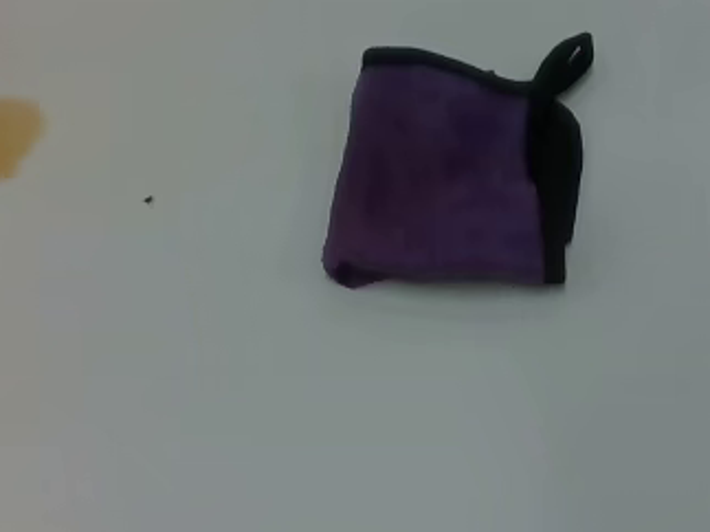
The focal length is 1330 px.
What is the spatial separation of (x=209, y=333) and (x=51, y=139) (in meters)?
0.13

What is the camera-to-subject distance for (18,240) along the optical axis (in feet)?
1.95

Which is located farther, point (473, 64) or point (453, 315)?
point (473, 64)

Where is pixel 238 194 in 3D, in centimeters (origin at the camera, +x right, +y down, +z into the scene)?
(-5.1, -3.2, 60.0)

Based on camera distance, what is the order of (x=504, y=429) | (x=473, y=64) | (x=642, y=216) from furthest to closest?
(x=473, y=64) > (x=642, y=216) > (x=504, y=429)

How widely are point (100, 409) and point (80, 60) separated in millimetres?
191

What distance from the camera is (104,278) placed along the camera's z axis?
579mm

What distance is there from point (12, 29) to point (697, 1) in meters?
0.33

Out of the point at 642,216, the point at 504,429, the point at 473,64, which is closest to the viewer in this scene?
the point at 504,429

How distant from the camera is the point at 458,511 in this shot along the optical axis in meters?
0.51

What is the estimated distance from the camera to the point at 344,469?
20.42 inches

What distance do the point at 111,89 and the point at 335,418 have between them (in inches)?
8.21

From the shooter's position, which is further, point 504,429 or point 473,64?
point 473,64

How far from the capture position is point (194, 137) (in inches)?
24.43

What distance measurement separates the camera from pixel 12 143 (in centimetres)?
62.6

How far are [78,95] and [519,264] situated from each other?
0.23m

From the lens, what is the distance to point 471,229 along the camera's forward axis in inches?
21.74

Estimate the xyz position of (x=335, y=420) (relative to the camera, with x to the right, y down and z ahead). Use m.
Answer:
(-0.008, 0.062, 0.532)

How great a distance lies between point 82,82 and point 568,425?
0.28 metres

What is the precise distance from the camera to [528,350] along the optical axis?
1.781 feet

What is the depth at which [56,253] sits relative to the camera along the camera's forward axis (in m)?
0.59

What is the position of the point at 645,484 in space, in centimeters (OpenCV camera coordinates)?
(11.1, 8.4, 50.4)
